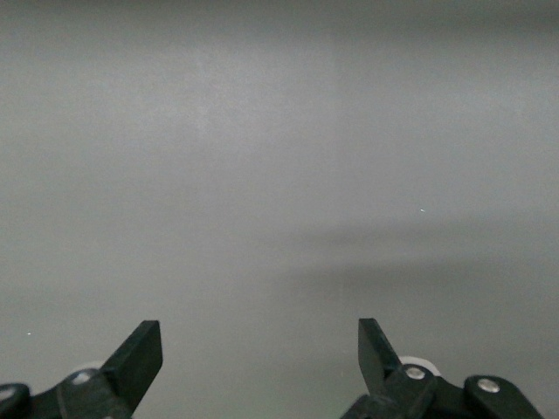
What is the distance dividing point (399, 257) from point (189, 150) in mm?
390

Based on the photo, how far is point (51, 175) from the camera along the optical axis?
0.556 metres

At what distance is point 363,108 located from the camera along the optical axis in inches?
20.87

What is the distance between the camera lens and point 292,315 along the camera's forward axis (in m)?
0.592

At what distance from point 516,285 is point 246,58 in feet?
1.928

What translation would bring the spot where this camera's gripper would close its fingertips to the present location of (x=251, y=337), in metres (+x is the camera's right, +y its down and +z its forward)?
(-0.045, 0.158, 0.436)

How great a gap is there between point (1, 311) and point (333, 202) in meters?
0.618

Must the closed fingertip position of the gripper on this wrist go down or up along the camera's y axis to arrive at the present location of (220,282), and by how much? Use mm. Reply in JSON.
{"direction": "down", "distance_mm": 57}

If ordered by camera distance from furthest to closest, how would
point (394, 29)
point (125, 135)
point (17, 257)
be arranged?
1. point (17, 257)
2. point (125, 135)
3. point (394, 29)

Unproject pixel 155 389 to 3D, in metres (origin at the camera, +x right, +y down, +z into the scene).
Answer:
(-0.234, 0.327, 0.622)

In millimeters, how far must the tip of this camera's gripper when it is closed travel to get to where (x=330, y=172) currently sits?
414

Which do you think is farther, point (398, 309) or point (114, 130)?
point (398, 309)

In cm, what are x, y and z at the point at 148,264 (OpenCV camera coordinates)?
(-22.9, 8.7, 58.0)

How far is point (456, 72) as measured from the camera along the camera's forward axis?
0.519 meters

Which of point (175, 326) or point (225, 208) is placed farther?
point (175, 326)

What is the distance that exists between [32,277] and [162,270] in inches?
9.15

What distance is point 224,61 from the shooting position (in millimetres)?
521

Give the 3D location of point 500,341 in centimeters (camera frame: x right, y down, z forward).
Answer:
(38.8, 22.8, 59.4)

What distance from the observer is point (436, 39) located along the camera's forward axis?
0.511m

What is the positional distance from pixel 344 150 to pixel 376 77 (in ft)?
0.399

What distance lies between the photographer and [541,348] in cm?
59.5

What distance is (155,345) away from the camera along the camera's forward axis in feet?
0.483

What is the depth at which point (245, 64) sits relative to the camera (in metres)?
0.522

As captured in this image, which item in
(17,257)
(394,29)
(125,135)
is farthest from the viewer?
(17,257)

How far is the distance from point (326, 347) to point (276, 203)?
27.4 centimetres

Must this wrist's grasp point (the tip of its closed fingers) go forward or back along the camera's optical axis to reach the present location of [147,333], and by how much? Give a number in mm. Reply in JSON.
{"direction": "back", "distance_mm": 26}

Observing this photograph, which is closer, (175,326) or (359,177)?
(359,177)
